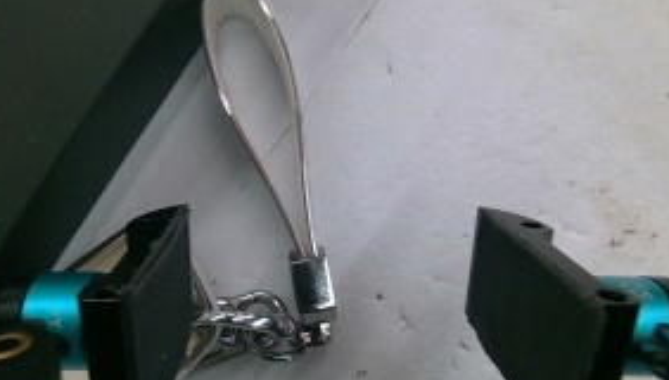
Prompt: Which one is more distant from the lens: the spot at (582,378) or the spot at (563,245)?
Response: spot at (563,245)

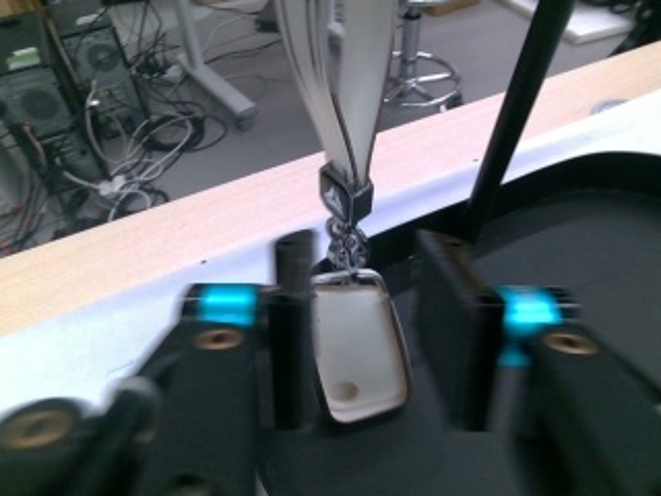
Prompt: Which one is more distant from the lens: the spot at (250,178) or the spot at (98,129)?
Response: spot at (98,129)

